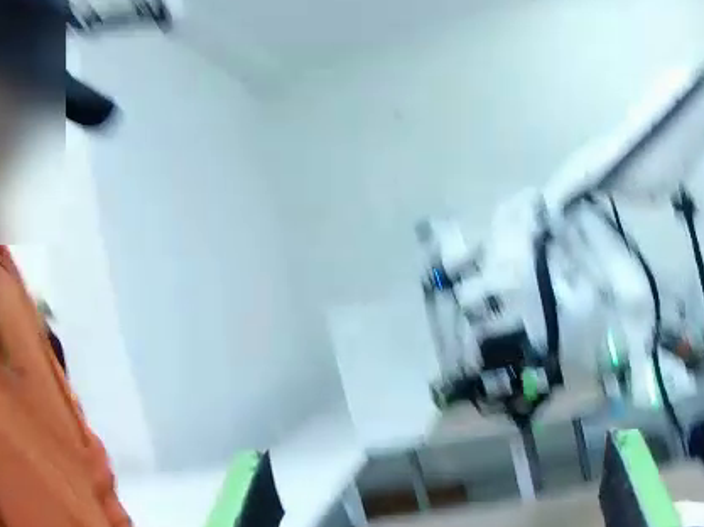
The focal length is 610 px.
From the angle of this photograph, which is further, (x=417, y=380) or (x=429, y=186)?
(x=429, y=186)

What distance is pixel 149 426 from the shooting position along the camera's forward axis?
1825mm

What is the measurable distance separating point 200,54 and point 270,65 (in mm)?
330

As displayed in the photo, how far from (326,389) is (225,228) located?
3.123 feet

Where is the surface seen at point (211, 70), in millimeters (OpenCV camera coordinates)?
(-618, -842, 2549)

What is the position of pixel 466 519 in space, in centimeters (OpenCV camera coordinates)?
(18.2, 41.4, 92.0)

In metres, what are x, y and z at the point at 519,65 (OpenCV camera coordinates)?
(0.737, -0.888, 2.568)

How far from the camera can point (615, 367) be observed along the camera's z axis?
1.981 meters

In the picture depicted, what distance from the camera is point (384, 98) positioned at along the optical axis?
2707mm

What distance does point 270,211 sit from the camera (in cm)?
284.9

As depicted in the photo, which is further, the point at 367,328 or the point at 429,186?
the point at 429,186

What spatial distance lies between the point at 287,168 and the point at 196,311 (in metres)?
0.936

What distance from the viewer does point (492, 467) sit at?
276.0cm

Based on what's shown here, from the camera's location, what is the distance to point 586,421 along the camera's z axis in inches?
68.54

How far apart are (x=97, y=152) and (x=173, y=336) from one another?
665mm

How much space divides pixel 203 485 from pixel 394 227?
1.588 meters

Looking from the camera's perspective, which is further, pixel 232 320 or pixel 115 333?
pixel 232 320

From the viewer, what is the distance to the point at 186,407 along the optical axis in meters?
2.009

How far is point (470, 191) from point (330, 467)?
63.82 inches

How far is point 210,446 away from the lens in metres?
2.069

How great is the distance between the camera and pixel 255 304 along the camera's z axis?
2.559 m
